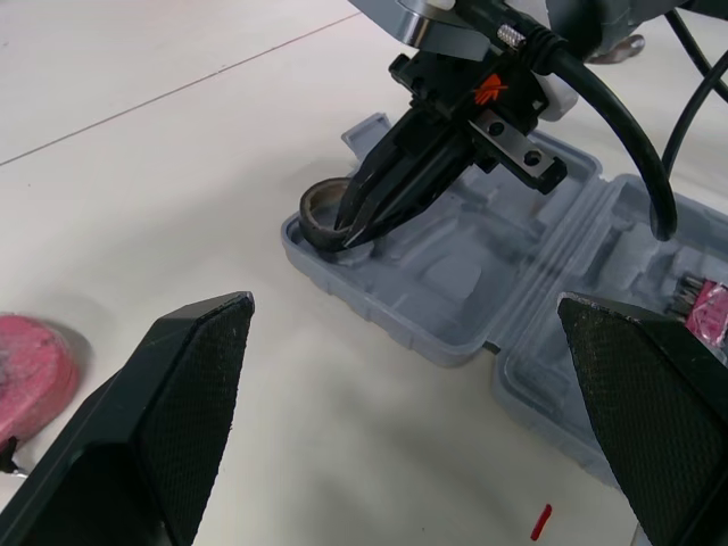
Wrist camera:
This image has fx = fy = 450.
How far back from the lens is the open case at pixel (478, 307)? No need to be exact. About 9 inches.
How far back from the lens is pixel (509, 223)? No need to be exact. About 11 inches.
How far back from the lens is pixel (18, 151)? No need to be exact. About 11 inches.
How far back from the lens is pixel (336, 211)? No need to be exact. About 10 inches.
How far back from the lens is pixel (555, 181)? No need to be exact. About 7 inches.
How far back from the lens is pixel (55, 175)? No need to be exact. About 11 inches.
